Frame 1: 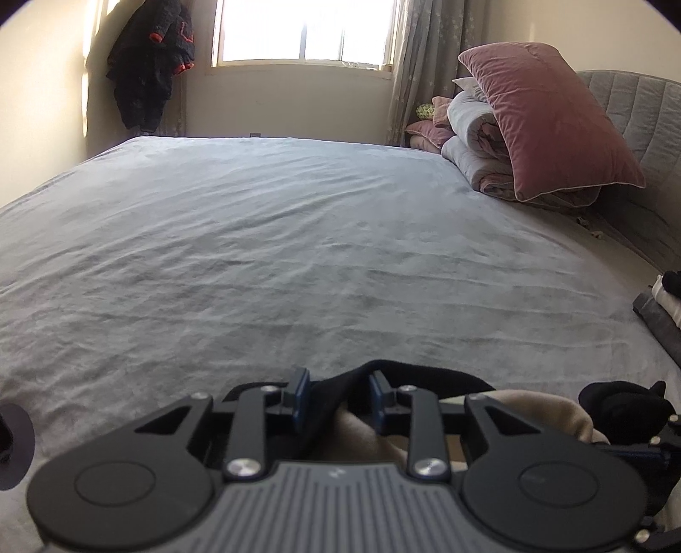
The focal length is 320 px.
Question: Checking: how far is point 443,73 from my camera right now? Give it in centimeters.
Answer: 179.1 centimeters.

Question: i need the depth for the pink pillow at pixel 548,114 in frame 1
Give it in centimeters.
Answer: 58.6 centimeters.

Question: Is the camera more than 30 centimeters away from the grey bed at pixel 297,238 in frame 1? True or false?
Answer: True.

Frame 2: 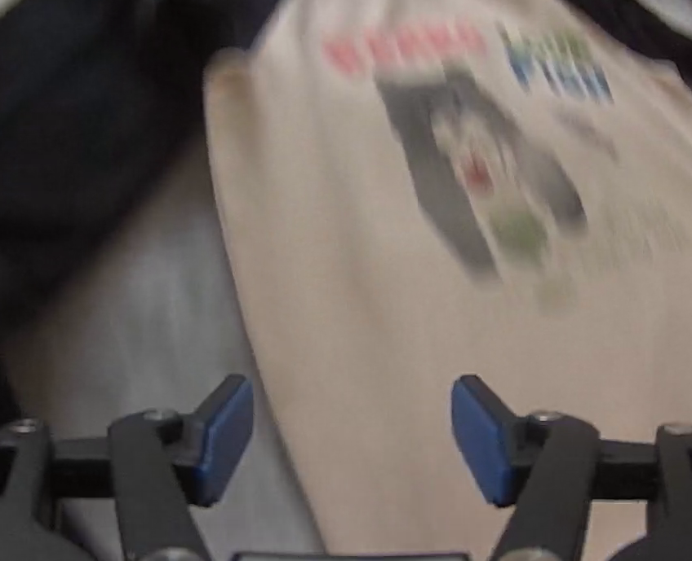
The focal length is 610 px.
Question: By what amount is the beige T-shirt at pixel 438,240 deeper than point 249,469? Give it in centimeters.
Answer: 6.9 centimeters.

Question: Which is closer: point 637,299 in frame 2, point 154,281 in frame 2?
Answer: Point 154,281 in frame 2.

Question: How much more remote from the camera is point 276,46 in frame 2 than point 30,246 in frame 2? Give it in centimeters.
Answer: 9.9 centimeters.

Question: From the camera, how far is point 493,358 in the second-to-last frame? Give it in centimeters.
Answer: 28.2 centimeters.

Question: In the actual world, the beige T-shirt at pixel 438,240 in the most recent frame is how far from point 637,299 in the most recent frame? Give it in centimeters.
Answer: 11.6 centimeters.

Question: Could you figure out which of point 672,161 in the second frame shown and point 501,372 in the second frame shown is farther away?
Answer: Point 672,161 in the second frame shown.

